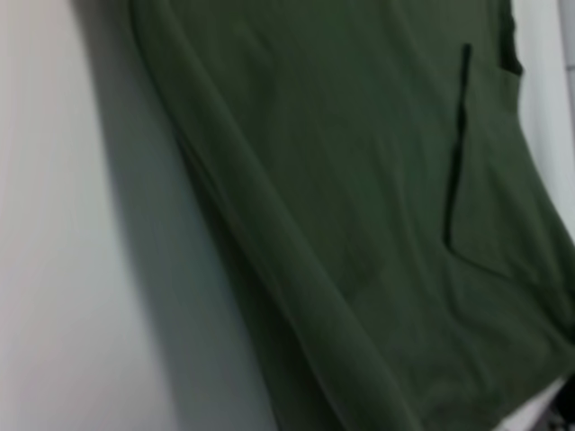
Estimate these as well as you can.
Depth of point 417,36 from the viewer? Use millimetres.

Point 417,36 sits about 405 mm away.

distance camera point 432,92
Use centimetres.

The camera is 41.5 cm from point 432,92.

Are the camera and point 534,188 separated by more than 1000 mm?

No.

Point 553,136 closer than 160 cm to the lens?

Yes.

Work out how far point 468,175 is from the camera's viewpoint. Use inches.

18.2 in, roughly.

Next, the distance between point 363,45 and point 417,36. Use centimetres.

I'd say 8.2 cm.

